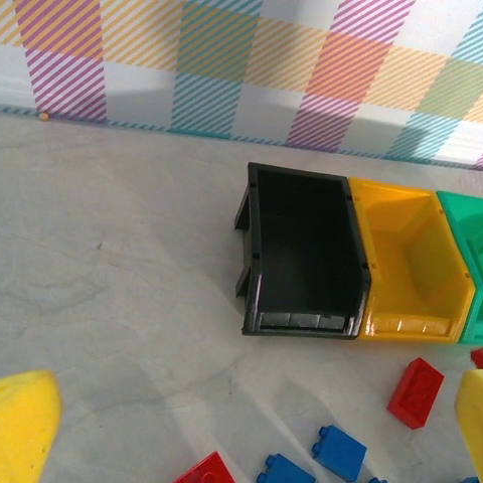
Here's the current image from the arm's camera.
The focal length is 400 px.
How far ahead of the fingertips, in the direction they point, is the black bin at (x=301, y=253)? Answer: About 35.9 centimetres.
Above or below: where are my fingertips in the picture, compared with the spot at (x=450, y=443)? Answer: Above.
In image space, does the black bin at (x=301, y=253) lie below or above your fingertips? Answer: Above.
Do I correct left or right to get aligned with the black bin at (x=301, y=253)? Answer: Right.
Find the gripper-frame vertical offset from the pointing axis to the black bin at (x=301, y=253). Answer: Down: 15.0 centimetres.
